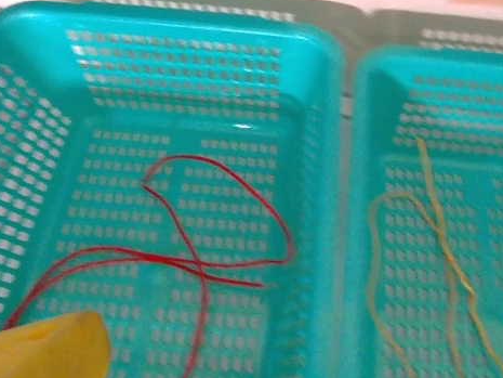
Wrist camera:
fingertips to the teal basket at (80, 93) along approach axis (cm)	29.5
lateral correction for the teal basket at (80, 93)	left
